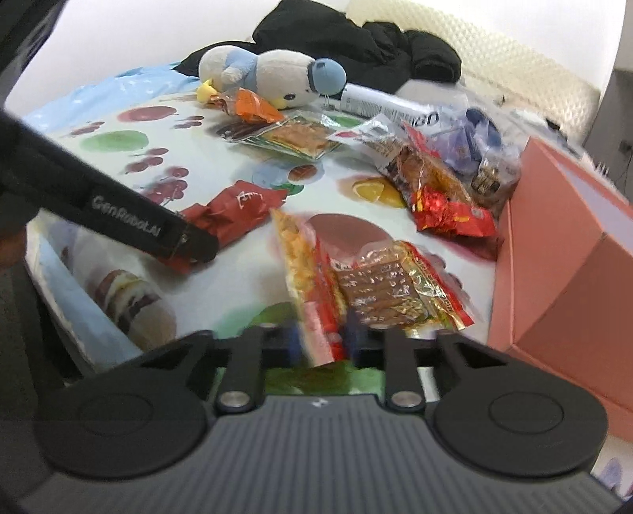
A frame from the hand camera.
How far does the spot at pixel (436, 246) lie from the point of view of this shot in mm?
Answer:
About 265 mm.
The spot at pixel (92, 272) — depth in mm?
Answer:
About 160 mm.
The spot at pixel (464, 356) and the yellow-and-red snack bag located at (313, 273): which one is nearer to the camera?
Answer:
The spot at pixel (464, 356).
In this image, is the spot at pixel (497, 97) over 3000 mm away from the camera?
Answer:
Nope.
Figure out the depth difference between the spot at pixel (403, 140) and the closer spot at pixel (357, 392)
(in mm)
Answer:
About 196 mm.
